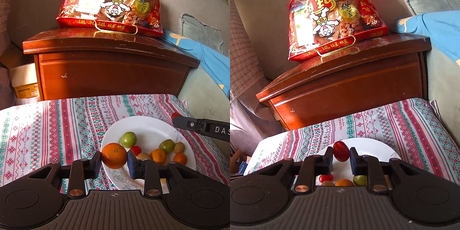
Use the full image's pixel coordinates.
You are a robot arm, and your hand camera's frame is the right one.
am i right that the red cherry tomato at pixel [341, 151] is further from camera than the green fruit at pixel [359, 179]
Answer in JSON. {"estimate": false}
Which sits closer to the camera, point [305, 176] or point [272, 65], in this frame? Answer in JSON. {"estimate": "point [305, 176]"}
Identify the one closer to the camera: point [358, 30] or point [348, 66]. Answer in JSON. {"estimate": "point [348, 66]"}
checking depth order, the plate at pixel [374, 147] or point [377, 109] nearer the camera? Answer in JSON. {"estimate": "plate at pixel [374, 147]"}
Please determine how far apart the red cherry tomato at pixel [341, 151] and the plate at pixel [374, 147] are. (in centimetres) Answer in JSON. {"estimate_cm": 13.1}
